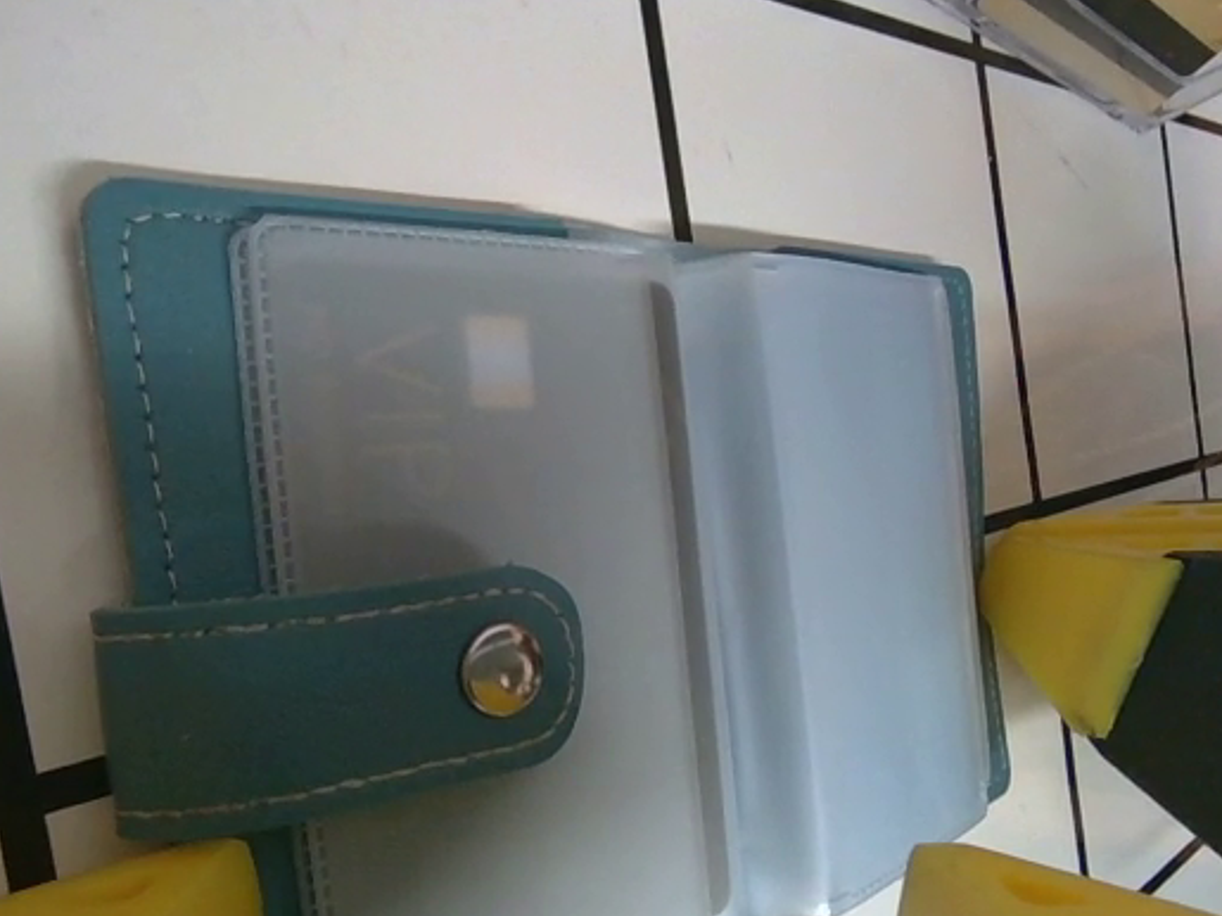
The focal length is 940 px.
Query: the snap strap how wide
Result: 0.8 inches
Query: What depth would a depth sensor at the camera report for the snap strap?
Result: 3.5 inches
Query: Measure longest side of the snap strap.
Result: 1.9 inches
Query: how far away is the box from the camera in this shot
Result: 8.3 inches
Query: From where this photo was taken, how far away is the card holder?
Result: 4.3 inches
